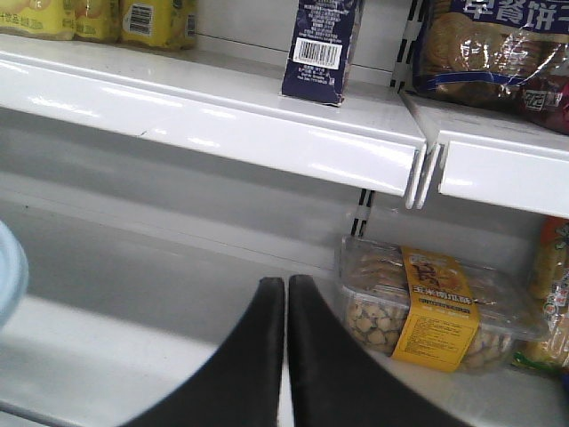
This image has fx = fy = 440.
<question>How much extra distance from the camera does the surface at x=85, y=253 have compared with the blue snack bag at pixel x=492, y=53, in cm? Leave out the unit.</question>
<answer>20.2</answer>
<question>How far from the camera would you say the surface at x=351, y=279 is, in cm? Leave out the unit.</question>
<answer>51.3</answer>
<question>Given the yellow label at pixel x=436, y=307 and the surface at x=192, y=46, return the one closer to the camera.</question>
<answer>yellow label at pixel x=436, y=307</answer>
